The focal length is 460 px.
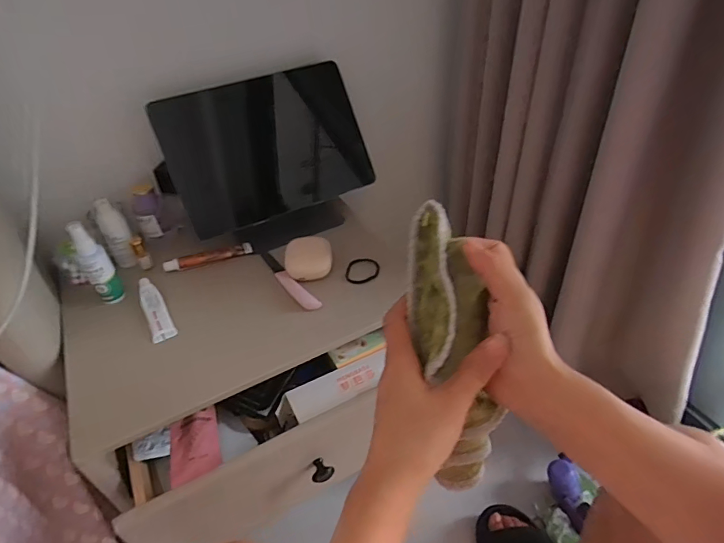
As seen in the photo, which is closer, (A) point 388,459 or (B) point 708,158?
(A) point 388,459

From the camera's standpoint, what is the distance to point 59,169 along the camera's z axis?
57.0 centimetres

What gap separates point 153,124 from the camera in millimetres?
621

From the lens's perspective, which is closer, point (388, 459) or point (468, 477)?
point (388, 459)

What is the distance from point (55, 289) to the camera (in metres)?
0.632

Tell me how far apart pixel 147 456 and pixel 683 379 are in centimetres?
78.8

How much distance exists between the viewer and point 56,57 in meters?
0.526

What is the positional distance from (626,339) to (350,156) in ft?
1.901

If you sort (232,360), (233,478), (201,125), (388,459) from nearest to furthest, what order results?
(388,459)
(233,478)
(232,360)
(201,125)

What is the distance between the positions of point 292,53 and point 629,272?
24.96 inches

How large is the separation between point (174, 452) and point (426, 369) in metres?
0.390

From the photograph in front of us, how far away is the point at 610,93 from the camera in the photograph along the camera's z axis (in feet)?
1.808

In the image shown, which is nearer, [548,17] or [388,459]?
[388,459]

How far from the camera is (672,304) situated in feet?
2.295

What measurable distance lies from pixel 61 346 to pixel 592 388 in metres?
0.584

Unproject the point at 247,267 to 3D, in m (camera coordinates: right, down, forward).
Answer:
(-0.165, -0.006, 0.661)

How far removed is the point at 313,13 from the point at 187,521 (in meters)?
0.675

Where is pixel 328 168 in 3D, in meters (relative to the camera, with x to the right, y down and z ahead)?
(-0.054, -0.167, 0.739)

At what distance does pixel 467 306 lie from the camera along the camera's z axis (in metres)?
0.327

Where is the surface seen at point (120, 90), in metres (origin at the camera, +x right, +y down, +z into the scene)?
(-0.307, -0.231, 0.584)

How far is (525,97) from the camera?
25.62 inches

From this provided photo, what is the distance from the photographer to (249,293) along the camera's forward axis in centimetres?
63.0

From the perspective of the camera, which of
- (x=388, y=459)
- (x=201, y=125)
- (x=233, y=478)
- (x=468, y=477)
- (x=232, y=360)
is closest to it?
(x=388, y=459)
